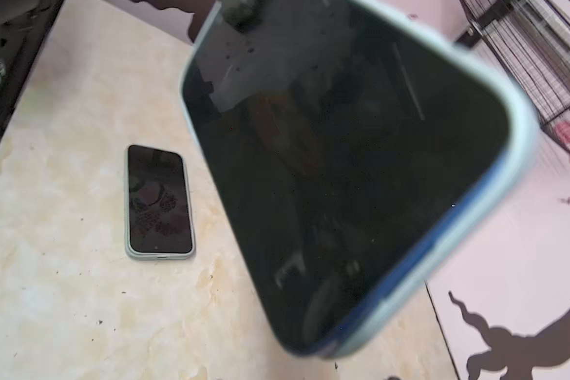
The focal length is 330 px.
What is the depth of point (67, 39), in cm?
45.8
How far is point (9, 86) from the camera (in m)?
0.374
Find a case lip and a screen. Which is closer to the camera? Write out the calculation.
Case lip: at (512, 134), depth ≈ 5.5 cm
Screen: at (347, 161), depth ≈ 7.9 cm
Depths: 5.5 < 7.9
Answer: case lip
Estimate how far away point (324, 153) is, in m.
0.085
